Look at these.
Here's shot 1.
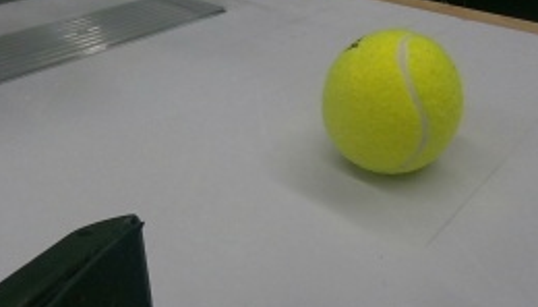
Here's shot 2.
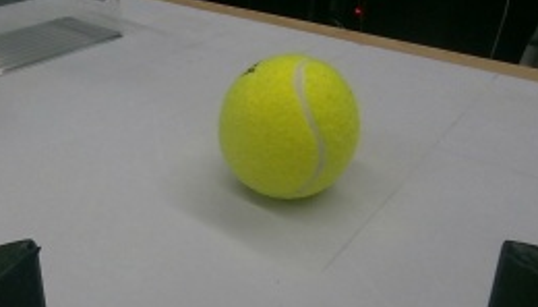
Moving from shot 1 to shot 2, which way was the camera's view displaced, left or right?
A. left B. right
B
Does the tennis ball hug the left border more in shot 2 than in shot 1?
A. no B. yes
B
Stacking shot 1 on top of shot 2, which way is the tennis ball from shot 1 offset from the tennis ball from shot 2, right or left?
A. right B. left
A
